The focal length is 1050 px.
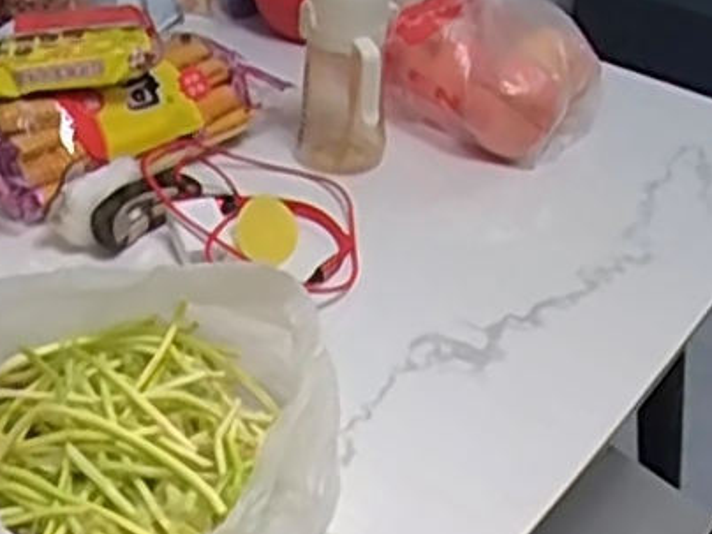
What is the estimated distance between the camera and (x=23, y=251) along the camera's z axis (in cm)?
77.3

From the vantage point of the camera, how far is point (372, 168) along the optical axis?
905 millimetres

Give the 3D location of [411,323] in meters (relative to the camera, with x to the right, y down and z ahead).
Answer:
(0.053, 0.054, 1.010)

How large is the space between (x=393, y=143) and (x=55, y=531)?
508mm

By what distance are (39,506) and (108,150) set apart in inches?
14.60

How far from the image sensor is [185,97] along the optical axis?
849 millimetres

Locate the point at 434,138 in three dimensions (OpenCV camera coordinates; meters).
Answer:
(0.070, -0.116, 0.942)

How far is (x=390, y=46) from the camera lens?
903 millimetres

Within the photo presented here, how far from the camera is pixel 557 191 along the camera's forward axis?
2.996 feet

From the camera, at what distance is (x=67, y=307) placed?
56.4 cm

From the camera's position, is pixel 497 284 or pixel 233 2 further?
pixel 233 2

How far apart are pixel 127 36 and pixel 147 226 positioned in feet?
0.511

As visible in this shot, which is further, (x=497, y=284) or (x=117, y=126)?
(x=497, y=284)

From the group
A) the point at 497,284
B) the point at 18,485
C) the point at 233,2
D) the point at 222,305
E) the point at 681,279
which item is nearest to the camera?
the point at 18,485

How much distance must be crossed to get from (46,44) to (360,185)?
0.936ft

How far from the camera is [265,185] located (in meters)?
0.859

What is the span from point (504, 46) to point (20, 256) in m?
0.429

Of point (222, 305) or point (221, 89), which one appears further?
point (221, 89)

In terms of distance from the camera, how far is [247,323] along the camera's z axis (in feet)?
2.002

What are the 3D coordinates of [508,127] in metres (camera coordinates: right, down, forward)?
(0.127, -0.116, 0.877)

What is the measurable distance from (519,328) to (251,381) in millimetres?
199

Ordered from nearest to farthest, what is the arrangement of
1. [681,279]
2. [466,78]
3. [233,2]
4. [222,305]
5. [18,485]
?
[18,485] → [222,305] → [681,279] → [466,78] → [233,2]

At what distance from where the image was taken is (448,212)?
92.4cm
